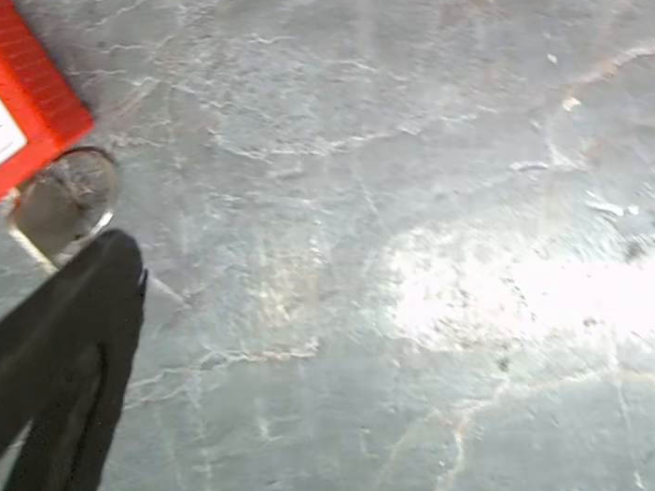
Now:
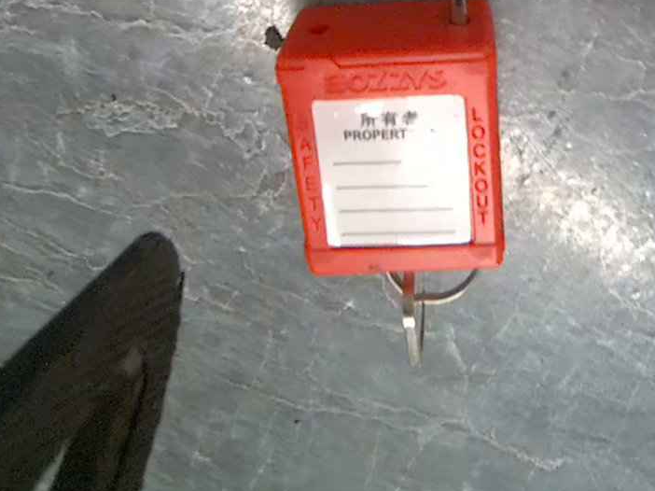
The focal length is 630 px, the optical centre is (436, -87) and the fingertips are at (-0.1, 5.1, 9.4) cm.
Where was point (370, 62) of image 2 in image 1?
out of view
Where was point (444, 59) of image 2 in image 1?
out of view
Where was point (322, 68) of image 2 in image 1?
out of view
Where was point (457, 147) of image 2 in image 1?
out of view
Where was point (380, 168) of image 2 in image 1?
out of view
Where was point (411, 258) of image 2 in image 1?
out of view
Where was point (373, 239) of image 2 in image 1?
out of view
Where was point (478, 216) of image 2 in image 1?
[19, 118]
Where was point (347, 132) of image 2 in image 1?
out of view
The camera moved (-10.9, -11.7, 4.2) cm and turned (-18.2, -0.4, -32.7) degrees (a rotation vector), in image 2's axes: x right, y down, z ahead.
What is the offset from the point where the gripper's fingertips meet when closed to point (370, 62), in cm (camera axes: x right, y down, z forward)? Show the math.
Same point in image 1: out of view, so can't triangulate
Depth ≈ 10.8 cm
Right of the camera ≈ -1.1 cm
Down from the camera ≈ 2.4 cm
From the fingertips = (right, down, depth) - fingertips = (-1.1, 2.4, 10.8) - (-0.1, 5.1, 9.4) = (-1.0, -2.7, 1.4) cm
Is that point where the fingertips would close? no
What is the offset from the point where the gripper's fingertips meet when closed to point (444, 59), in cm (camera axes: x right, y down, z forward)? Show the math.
Same point in image 1: out of view, so can't triangulate
Depth ≈ 10.8 cm
Right of the camera ≈ 0.1 cm
Down from the camera ≈ 2.3 cm
From the fingertips = (right, down, depth) - fingertips = (0.1, 2.3, 10.8) - (-0.1, 5.1, 9.4) = (0.2, -2.8, 1.4) cm
Is that point where the fingertips would close? no
